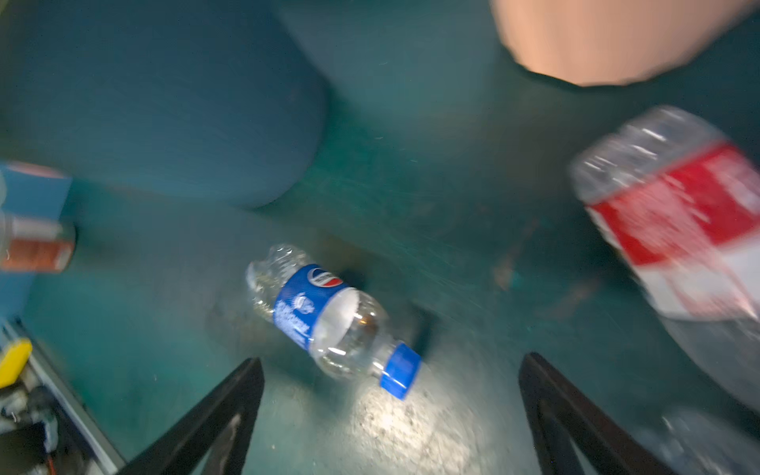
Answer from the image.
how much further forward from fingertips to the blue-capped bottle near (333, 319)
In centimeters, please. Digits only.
7.3

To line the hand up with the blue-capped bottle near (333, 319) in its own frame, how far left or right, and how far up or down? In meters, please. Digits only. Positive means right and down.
(-0.031, 0.051)

